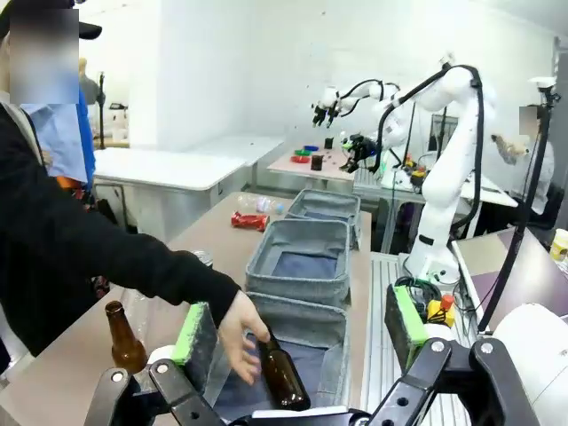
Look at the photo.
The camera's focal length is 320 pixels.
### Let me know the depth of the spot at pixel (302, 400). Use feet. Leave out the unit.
1.4

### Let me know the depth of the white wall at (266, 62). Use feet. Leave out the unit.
11.8

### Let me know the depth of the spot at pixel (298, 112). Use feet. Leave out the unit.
12.3

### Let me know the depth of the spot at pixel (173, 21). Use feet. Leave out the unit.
6.7

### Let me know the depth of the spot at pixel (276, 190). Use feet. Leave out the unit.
13.1

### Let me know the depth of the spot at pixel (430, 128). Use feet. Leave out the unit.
9.3

